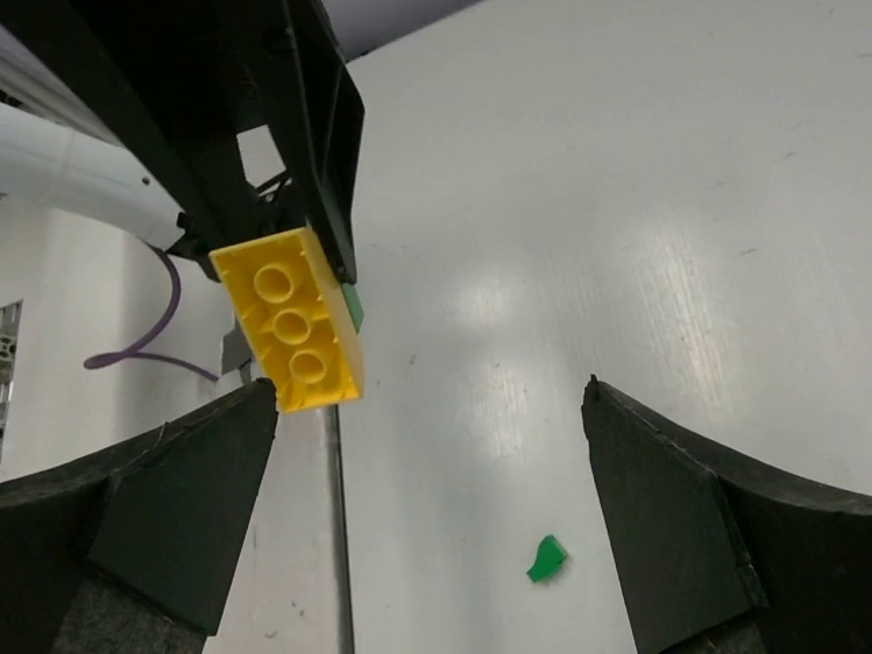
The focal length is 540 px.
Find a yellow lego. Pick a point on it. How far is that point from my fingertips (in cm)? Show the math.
Where the fingertips would meet: at (427, 390), depth ≈ 14.9 cm
Yellow lego: at (279, 279), depth ≈ 17.7 cm
Ahead = object depth - fingertip depth = 17.7 - 14.9 = 2.8 cm
Right of the fingertips ≈ -5.0 cm
Down from the fingertips ≈ -3.3 cm
Straight-line distance = √(ahead² + right² + down²) = √(2.8² + (-5.0)² + (-3.3)²) = 6.6 cm
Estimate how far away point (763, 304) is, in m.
0.407
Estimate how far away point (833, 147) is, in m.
0.419
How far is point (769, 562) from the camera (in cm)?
6.2
